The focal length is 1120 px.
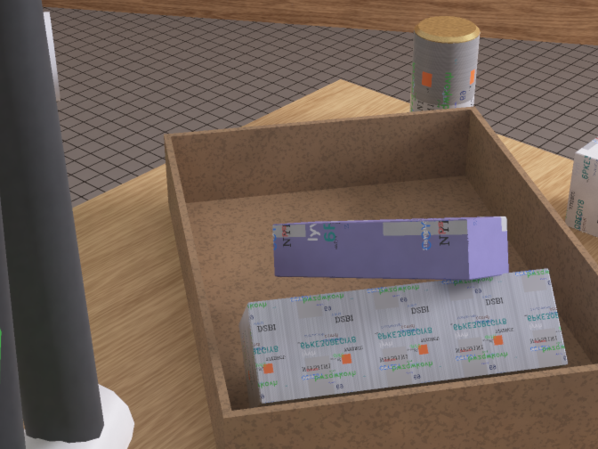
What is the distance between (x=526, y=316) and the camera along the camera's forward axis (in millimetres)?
777

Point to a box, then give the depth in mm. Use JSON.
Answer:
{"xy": [392, 248], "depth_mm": 793}

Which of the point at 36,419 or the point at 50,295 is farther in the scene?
the point at 36,419

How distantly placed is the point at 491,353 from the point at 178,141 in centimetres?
39.5

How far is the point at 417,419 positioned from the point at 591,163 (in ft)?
1.200

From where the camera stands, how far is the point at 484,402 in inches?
28.83

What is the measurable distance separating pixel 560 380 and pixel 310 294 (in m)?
0.262

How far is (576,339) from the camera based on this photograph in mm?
884

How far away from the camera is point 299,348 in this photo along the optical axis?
0.749 meters

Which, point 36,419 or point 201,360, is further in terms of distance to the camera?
point 201,360

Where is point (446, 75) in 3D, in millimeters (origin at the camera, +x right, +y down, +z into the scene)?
(148, -149, 1124)

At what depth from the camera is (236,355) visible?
867 millimetres

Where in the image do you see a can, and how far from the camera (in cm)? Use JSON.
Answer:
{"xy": [444, 63], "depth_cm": 111.8}

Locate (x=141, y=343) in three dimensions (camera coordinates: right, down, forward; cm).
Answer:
(-12.5, 9.4, 88.4)

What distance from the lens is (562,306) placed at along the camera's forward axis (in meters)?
0.903

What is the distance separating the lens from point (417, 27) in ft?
3.716

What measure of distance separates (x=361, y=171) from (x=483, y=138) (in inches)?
4.79

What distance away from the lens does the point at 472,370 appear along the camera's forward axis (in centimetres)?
76.1
